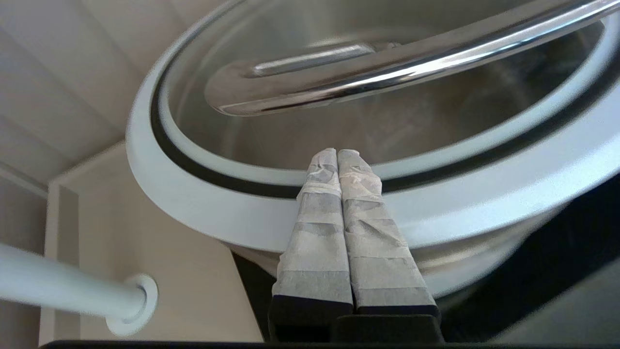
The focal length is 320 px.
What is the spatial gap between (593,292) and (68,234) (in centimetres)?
52.3

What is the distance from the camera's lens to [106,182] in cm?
41.6

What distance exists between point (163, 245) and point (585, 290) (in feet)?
1.275

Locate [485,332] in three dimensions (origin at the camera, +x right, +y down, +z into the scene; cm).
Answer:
(13.7, 11.9, 24.4)

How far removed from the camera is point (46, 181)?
16.98 inches

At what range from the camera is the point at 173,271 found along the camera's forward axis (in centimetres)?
32.5

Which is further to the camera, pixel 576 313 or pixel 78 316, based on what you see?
pixel 78 316

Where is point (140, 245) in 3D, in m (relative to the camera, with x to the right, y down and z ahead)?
(-0.190, 0.074, 0.353)

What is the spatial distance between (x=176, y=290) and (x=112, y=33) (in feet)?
0.969

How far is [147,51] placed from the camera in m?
0.385

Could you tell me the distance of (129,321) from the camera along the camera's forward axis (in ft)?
0.992

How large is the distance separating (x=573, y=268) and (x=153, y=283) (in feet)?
1.249

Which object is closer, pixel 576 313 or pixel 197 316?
pixel 576 313

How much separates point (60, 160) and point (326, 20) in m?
0.391

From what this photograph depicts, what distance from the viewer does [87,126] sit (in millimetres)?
410

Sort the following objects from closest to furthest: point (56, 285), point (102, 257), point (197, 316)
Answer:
point (56, 285) < point (197, 316) < point (102, 257)

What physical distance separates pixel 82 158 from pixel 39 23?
0.174 meters

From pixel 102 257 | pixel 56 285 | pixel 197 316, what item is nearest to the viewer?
pixel 56 285

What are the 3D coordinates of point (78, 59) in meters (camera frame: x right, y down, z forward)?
(-0.265, -0.137, 0.359)

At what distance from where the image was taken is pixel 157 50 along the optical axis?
0.390m

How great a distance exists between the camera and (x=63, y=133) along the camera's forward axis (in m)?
0.403

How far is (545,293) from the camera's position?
0.251 meters

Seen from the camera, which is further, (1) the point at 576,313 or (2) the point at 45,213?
(2) the point at 45,213
